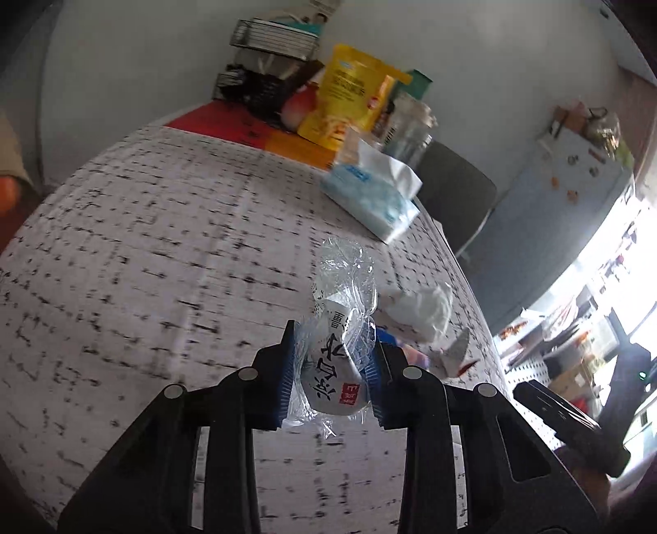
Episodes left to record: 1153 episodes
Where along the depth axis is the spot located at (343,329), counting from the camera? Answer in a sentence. Looking through the camera, the spot located at (343,329) is about 94 millimetres away.
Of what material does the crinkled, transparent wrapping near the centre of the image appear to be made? Clear plastic film
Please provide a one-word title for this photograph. Tabletop
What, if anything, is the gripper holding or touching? The gripper is holding a crinkled clear plastic wrapper with a white label bearing dark and red markings.
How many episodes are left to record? There are 1153 episodes left to record.
